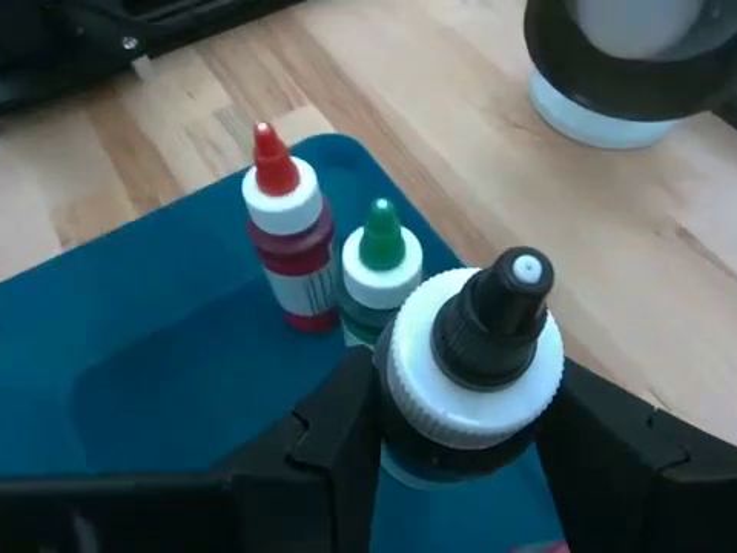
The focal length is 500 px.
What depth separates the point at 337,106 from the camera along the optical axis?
1.123 ft

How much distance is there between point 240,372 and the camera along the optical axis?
0.820 ft

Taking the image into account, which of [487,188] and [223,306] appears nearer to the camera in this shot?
[223,306]

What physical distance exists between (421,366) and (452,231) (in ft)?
0.71

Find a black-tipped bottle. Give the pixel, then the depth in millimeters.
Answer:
(475, 346), 73 millimeters

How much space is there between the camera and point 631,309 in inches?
10.10

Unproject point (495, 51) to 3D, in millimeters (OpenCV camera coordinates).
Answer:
(95, -168, 364)

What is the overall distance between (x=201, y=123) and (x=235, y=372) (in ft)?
0.59

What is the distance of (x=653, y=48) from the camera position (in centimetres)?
22.4

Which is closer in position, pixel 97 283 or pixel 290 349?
pixel 97 283

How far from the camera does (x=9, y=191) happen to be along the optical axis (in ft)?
1.04

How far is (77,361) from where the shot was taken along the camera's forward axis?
0.814ft

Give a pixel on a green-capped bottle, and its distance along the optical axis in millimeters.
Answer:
(380, 269), 161 millimeters

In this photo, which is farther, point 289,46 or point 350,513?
point 289,46

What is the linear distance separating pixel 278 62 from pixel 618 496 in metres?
0.37

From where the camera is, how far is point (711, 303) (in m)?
0.26

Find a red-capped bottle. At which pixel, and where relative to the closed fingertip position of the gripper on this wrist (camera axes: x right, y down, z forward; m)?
(287,228), offset (-0.048, -0.037, 0.075)

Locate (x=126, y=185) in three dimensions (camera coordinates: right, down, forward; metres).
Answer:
(-0.147, -0.056, 0.315)

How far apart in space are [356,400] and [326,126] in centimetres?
28.1

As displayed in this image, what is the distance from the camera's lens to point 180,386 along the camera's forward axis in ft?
0.81
